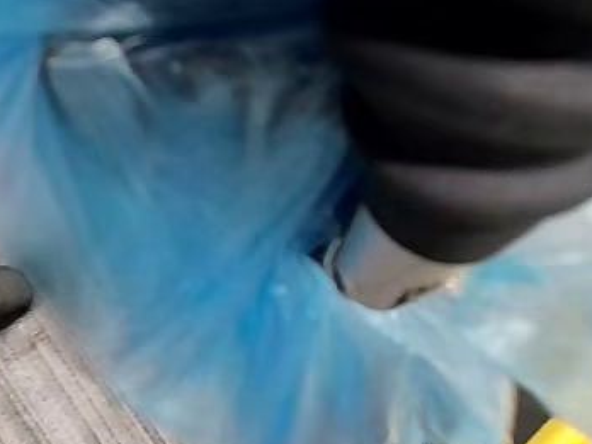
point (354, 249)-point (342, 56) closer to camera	Point (342, 56)
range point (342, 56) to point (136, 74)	2.0 in
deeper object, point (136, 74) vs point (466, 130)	Point (136, 74)
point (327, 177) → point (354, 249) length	0.6 in
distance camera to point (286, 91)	3.6 in
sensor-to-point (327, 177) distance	3.8 in
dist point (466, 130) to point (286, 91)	1.7 in
